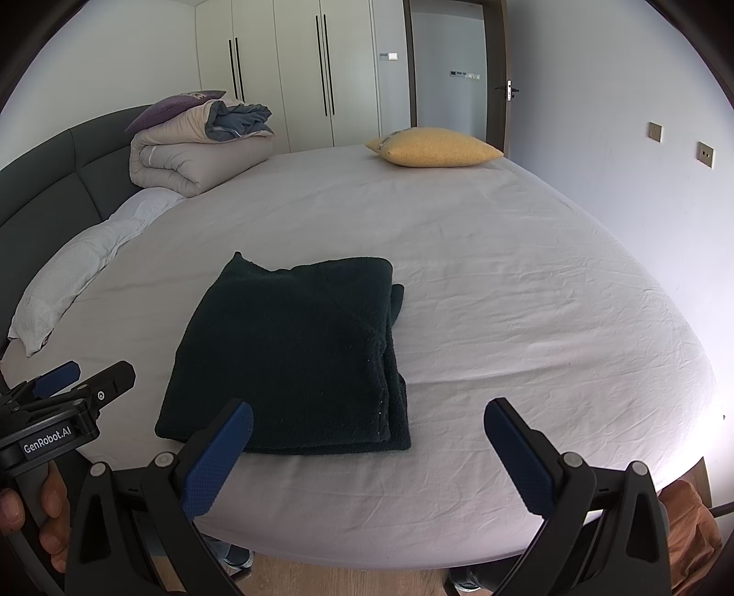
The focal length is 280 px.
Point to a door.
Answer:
(452, 76)

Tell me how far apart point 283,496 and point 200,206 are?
40.70 inches

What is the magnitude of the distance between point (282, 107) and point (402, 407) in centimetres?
279.4

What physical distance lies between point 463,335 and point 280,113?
2726 millimetres

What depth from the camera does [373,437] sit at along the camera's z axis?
193mm

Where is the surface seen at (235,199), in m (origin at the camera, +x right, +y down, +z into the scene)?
(-0.459, -0.412, 0.849)

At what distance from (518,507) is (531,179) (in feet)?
3.268

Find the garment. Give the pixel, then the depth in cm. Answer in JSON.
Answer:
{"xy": [293, 353], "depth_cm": 25.1}

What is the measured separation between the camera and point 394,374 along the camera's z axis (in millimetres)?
241

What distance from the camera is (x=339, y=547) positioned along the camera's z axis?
6.01 inches

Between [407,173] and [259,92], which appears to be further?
[259,92]

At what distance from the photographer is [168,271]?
1.711 feet

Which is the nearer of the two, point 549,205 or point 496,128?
point 549,205

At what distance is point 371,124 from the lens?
2.482 m

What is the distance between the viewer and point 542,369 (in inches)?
9.87

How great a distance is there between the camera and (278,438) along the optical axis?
20.0cm

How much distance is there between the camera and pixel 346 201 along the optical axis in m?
0.681

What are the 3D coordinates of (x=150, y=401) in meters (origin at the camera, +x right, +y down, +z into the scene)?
(-0.270, 0.105, 0.266)

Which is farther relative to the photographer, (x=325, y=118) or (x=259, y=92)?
(x=325, y=118)
